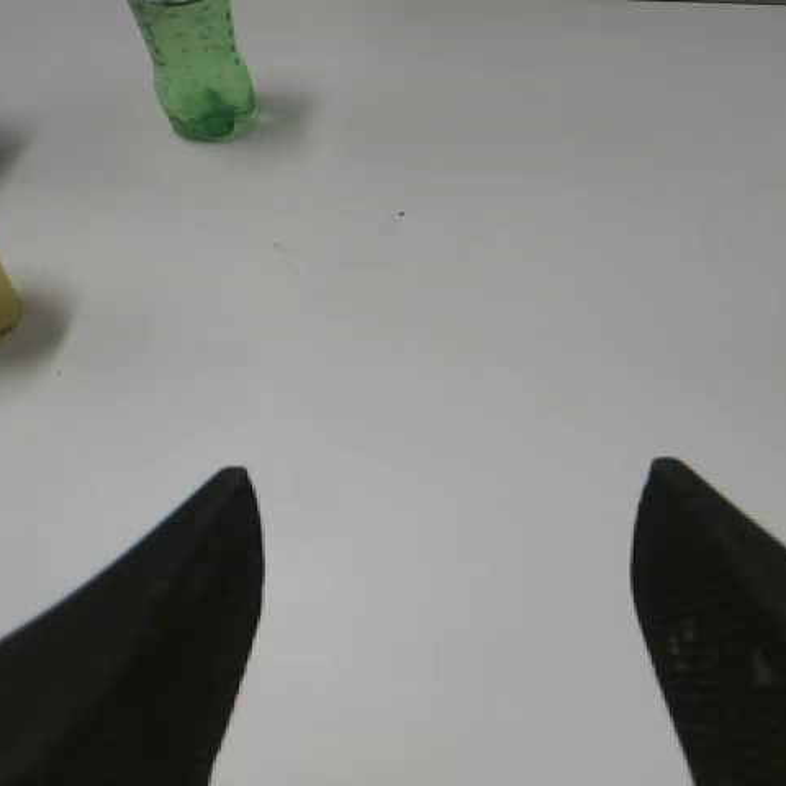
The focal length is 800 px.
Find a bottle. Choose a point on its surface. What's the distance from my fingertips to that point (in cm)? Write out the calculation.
Where the fingertips would meet: pixel (452, 532), depth ≈ 12.1 cm
Bottle: pixel (203, 85), depth ≈ 49.3 cm
Forward = object depth - fingertip depth = 49.3 - 12.1 = 37.2 cm
Right of the fingertips ≈ -15.5 cm
Down from the fingertips ≈ -19.5 cm
Straight-line distance = √(forward² + right² + down²) = √(37.2² + (-15.5)² + (-19.5)²) = 44.8 cm
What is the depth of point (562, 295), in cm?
44.1
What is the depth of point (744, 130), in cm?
52.7
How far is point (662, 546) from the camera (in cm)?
10.9
